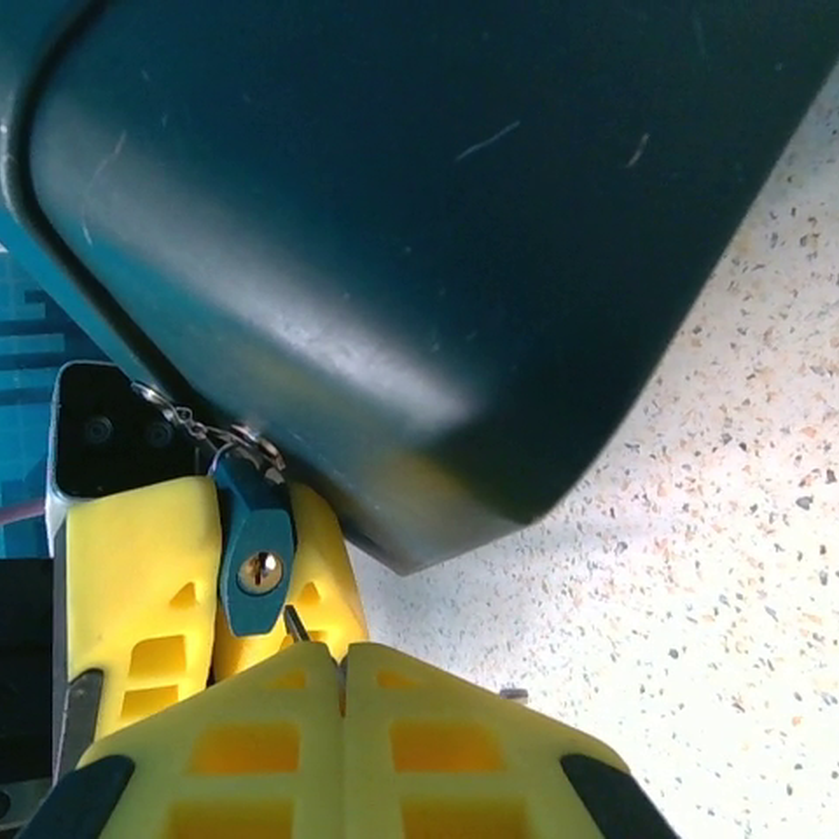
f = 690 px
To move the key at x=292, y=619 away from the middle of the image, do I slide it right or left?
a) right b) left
b
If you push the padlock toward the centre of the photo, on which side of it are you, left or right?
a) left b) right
a
